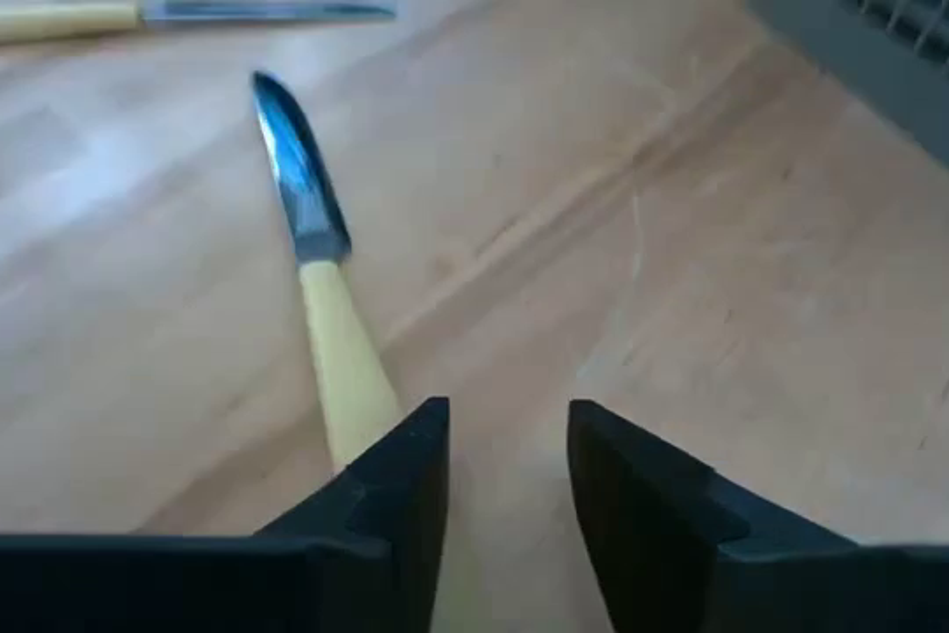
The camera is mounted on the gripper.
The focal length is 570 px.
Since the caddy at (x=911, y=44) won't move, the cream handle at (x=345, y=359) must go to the right in the image to meet it.
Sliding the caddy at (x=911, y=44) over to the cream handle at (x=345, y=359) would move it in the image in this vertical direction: down.
